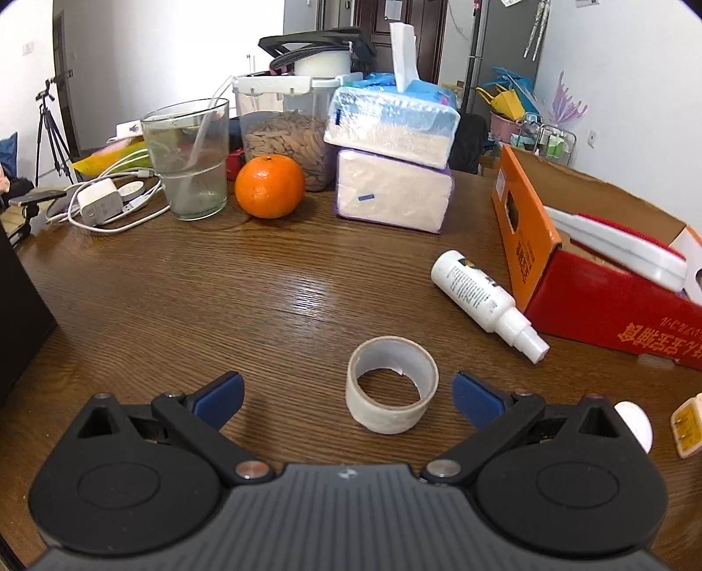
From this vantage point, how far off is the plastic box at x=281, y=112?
about 28.3 centimetres
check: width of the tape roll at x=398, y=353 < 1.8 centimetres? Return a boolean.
false
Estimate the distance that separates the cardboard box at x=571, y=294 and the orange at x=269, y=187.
about 25.0 centimetres
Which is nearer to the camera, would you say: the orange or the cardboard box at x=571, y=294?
the cardboard box
